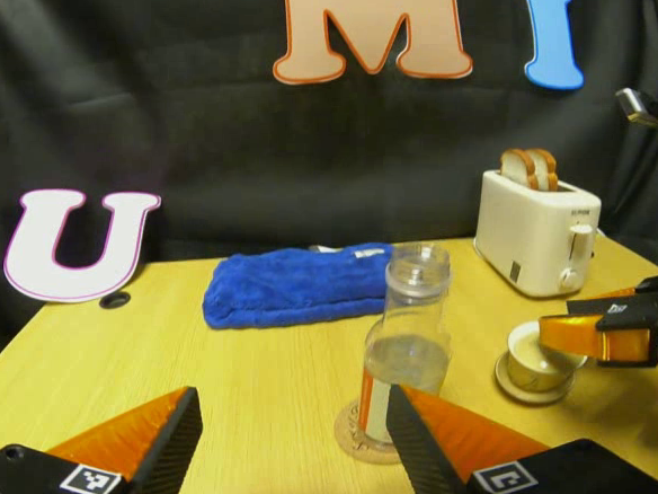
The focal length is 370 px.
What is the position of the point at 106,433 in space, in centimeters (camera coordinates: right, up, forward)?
(-7.3, -7.3, 8.9)

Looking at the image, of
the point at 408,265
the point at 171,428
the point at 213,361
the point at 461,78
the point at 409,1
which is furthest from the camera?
the point at 461,78

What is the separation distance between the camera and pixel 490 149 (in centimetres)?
62.3

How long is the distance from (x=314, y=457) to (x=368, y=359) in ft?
0.428

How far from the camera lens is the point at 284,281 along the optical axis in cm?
50.4

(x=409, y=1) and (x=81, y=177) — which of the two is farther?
(x=81, y=177)

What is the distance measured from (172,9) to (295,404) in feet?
2.149

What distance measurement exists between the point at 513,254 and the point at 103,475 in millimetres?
566

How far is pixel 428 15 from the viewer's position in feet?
1.568

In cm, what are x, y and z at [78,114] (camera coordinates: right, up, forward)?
(-44.3, 26.9, 48.9)

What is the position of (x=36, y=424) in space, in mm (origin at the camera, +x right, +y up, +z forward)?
(-301, -220, 241)

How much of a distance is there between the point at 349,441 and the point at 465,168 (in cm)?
57.0

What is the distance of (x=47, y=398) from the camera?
0.281 meters

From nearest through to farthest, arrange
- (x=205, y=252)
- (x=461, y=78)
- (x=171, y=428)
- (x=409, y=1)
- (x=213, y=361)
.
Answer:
(x=171, y=428) → (x=213, y=361) → (x=409, y=1) → (x=461, y=78) → (x=205, y=252)

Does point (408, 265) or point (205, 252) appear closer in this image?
point (408, 265)

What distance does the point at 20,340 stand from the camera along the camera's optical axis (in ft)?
1.201

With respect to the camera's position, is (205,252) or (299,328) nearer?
(299,328)

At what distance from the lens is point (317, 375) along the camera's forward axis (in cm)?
36.9

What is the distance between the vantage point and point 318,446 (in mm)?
277

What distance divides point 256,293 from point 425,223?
14.92 inches

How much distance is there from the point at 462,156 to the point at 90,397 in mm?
719

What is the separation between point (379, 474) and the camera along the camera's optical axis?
9.73 inches

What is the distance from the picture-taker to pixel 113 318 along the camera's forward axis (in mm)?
454
